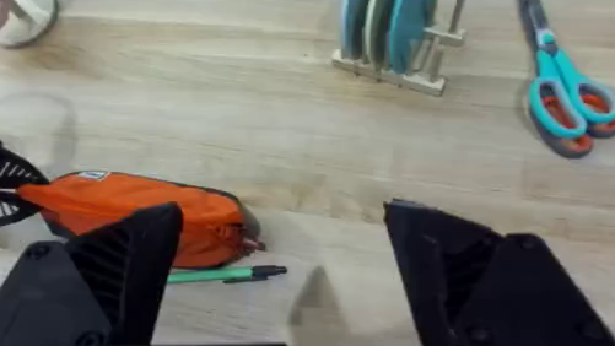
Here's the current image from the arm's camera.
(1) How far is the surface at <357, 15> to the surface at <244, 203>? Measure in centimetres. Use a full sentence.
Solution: The 3D distance between the surface at <357, 15> and the surface at <244, 203> comes to 22.3 cm.
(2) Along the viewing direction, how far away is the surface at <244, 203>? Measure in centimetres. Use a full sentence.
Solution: The z-distance from the camera to the surface at <244, 203> is 48.2 cm.
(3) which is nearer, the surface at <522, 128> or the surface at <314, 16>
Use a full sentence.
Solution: Between the surface at <522, 128> and the surface at <314, 16>, the one closer to the camera is the surface at <522, 128>.
